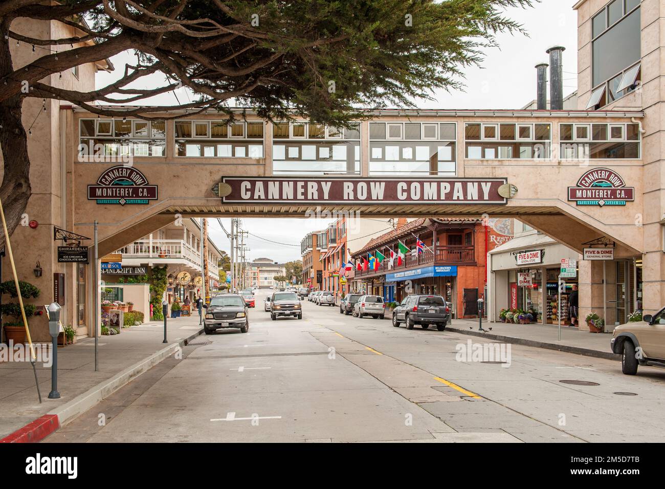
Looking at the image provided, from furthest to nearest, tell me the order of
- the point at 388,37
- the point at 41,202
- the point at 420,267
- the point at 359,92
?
the point at 420,267 > the point at 41,202 > the point at 359,92 > the point at 388,37

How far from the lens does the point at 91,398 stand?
32.0 feet

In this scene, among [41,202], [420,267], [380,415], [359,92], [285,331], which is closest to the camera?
[380,415]

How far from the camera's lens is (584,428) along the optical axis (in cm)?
755

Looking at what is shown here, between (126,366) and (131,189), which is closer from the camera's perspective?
(126,366)

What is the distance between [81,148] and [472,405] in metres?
16.3

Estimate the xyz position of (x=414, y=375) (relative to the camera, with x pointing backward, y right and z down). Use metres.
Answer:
(-12.57, 1.72, 2.74)

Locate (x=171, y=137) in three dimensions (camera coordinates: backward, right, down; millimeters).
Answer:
(-20516, -5532, -3665)

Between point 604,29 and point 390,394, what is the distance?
66.2 feet

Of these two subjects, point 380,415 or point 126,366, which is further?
point 126,366

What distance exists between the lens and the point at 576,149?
2159 centimetres

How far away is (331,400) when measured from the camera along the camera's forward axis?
379 inches

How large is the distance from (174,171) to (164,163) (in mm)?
417

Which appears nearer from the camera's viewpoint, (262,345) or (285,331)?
(262,345)

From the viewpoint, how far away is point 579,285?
25.0m

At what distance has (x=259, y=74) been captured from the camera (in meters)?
13.0

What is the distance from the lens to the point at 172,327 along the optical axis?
1150 inches

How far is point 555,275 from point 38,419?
2701cm

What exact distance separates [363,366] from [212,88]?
725 centimetres

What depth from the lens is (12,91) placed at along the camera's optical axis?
10.9 meters

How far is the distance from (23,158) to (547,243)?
2443 cm

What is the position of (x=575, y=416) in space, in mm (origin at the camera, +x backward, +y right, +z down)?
(-8320, 3374, 2389)

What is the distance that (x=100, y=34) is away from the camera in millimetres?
11703
